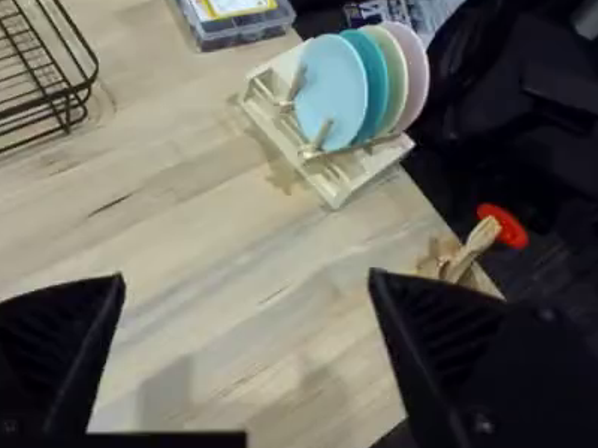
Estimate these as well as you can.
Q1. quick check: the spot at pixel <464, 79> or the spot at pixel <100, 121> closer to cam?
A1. The spot at pixel <100, 121>, it seems.

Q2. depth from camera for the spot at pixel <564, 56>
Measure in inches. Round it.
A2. The spot at pixel <564, 56> sits about 64 in away.

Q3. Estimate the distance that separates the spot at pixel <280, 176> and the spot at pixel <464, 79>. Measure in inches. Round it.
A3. About 33 in.

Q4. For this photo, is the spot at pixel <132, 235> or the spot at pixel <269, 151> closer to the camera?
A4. That's the spot at pixel <132, 235>.

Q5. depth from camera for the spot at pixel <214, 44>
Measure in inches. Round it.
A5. The camera is 27 in from the spot at pixel <214, 44>.

